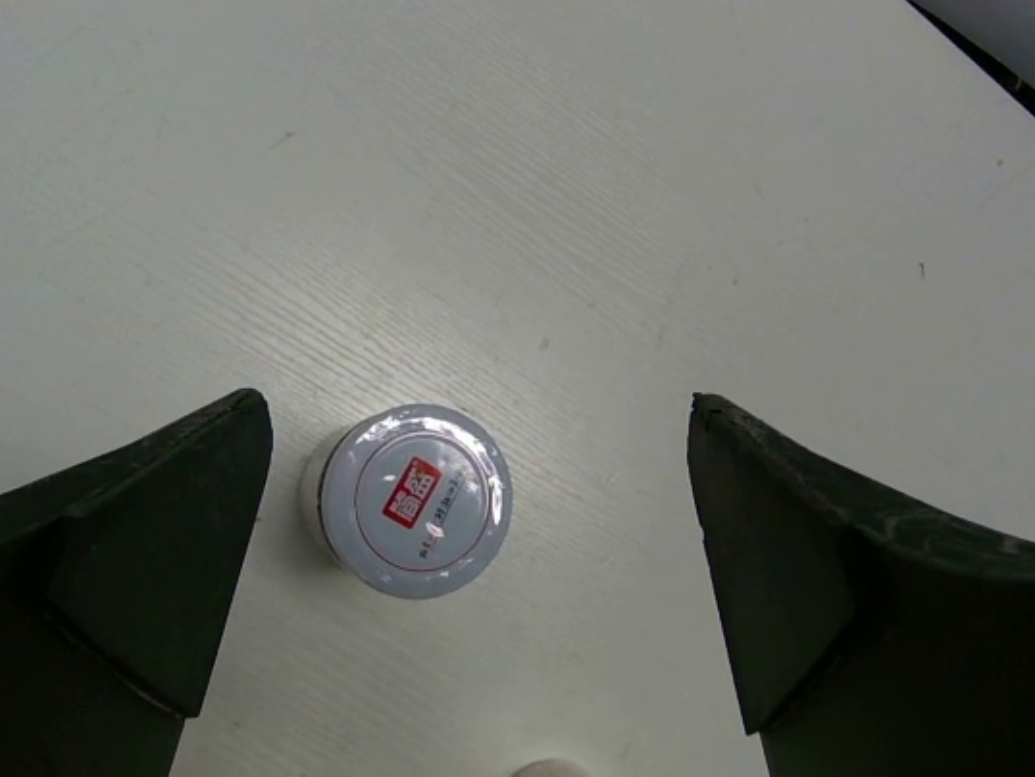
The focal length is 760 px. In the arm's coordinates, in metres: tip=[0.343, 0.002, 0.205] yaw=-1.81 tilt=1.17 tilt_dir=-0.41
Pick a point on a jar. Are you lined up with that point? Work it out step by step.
Jar: at (414, 501)
Spot straight below the gripper: (371, 448)
Offset right in the image ≈ 0.014 m
Offset up in the image ≈ -0.016 m
Image right, in the arm's axes = (cos(yaw), sin(yaw)) = (cos(-1.81), sin(-1.81)) = (-0.237, -0.972)
Image up, in the arm's axes = (-sin(yaw), cos(yaw)) = (0.972, -0.237)
Move = offset right × image right + offset up × image up = 0.014 × (-0.237, -0.972) + (-0.016) × (0.972, -0.237) = (-0.019, -0.010) m
Goal = tip + move = (0.343, 0.002) + (-0.019, -0.010) = (0.324, -0.008) m
Distance to move = √((-0.019)² + (-0.010)²) = 0.021 m
Lined up (within 0.02 m)? 0.021 ≥ 0.02, so no
